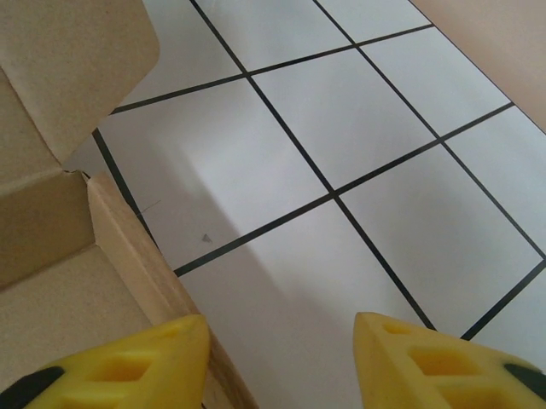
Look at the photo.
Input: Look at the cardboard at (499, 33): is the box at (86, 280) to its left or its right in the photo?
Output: left
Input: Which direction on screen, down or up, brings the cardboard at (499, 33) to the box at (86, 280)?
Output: down
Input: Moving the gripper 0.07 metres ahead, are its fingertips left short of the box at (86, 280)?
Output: no
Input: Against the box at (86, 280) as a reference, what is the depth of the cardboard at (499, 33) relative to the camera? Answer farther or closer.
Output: farther
